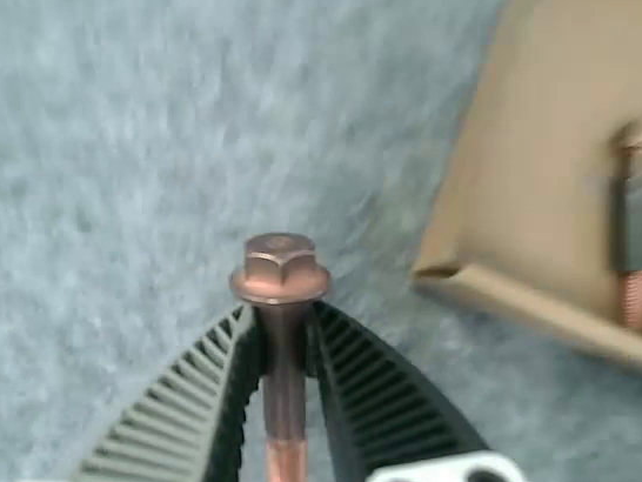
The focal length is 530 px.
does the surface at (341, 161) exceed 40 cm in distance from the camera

No

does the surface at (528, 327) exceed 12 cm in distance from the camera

Yes

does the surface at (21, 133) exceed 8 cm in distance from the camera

Yes

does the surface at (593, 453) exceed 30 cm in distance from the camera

No

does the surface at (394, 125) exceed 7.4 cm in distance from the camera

Yes

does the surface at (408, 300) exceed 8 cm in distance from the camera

Yes

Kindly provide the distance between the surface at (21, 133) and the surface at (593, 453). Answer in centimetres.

20.2

